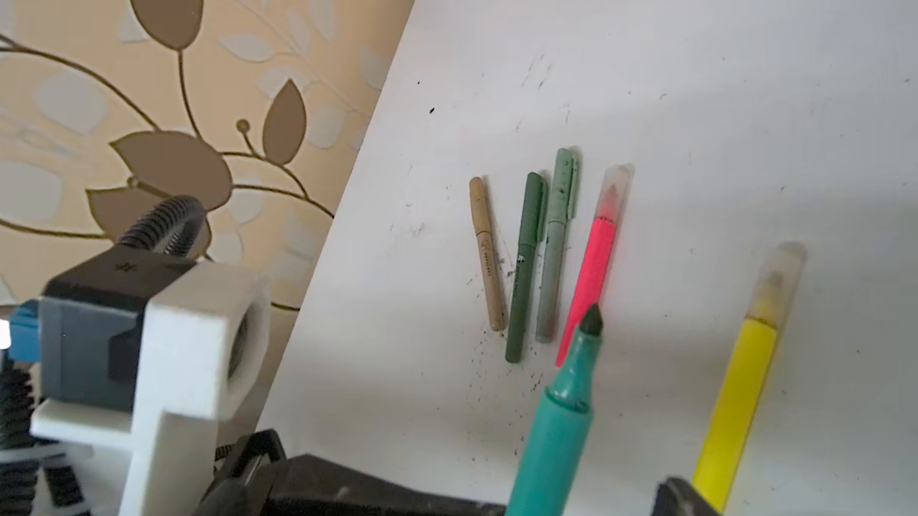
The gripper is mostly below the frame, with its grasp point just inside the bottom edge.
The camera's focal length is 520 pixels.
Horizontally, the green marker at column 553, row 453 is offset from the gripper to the right.
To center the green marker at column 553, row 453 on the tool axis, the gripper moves 2.9 centimeters to the right and 3.0 centimeters down.
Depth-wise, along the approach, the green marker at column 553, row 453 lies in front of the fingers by 3.7 centimeters.
